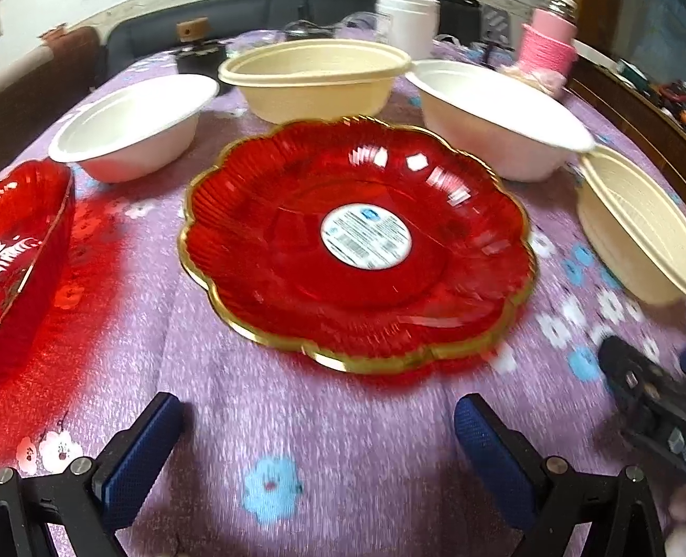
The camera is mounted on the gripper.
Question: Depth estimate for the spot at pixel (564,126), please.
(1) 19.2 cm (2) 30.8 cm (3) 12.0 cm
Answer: 1

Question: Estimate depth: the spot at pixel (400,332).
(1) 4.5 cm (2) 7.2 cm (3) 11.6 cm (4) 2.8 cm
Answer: 3

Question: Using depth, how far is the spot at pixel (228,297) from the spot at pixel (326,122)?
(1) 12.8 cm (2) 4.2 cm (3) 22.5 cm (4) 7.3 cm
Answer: 1

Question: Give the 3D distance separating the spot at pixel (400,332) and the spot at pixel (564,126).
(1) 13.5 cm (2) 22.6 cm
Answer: 2

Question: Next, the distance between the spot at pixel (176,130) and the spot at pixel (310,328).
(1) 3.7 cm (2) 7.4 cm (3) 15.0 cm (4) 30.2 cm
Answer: 3

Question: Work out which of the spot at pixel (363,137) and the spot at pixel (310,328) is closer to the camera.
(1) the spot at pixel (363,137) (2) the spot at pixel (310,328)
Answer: 2

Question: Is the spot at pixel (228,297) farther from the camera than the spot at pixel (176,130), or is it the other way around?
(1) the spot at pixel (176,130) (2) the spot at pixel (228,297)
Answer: 1

